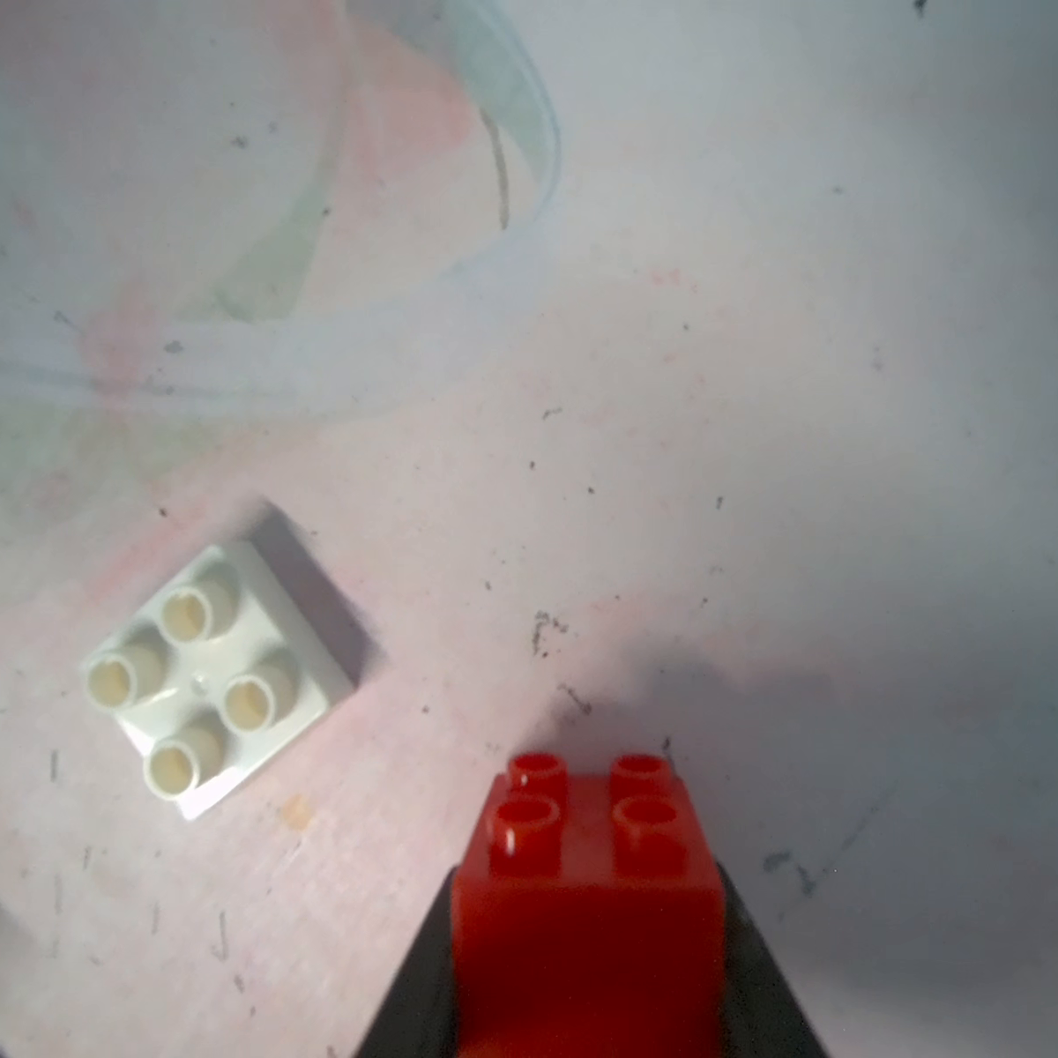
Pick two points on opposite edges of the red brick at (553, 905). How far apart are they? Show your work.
True size: about 3.1 cm
Edges: (452, 905), (724, 905)
Size in the image = 724 - 452 = 272 px
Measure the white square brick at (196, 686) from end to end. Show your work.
True size: about 3.7 cm
Edges: (129, 739), (298, 609)
Size in the image = sqrt((298 - 129)^2 + (739 - 609)^2) = 213 px
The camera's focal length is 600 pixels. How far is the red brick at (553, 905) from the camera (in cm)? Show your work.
Distance from the camera = focal length * true size / size in the image = 600 * 3.1 / 272 = 6.8 cm
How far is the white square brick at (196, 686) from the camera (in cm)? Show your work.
Distance from the camera = focal length * true size / size in the image = 600 * 3.7 / 213 = 10.4 cm
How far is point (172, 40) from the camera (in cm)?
10.4
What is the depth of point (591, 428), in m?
0.101
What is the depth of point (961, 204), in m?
0.095
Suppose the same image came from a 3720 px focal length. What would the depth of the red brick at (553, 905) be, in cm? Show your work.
Distance from the camera = focal length * true size / size in the image = 3720 * 3.1 / 272 = 42.4 cm
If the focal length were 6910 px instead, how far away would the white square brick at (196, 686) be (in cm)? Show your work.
Distance from the camera = focal length * true size / size in the image = 6910 * 3.7 / 213 = 120.0 cm
